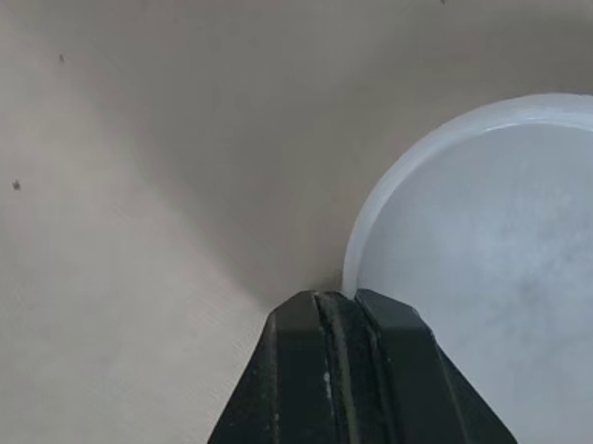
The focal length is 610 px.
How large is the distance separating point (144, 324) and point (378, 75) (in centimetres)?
5.8

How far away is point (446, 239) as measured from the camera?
9.8 cm

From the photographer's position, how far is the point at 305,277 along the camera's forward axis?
0.105 metres

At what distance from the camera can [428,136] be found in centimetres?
9.9

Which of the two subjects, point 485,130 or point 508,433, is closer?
point 508,433

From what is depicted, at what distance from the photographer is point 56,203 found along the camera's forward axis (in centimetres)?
10.2

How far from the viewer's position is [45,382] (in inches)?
4.25

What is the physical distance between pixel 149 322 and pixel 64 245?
20 mm

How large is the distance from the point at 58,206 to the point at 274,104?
4.1cm

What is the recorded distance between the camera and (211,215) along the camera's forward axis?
103mm

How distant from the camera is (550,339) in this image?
0.323ft

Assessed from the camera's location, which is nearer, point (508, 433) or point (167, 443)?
point (508, 433)

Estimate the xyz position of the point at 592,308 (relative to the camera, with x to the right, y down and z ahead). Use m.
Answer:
(0.047, 0.014, 0.096)

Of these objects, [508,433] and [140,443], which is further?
[140,443]

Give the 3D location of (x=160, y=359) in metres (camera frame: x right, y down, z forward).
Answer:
(-0.025, 0.025, 0.108)

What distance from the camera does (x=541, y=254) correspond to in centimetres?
9.6

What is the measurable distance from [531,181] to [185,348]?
6.5 cm

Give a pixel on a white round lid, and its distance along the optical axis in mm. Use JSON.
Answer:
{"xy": [561, 345], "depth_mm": 98}
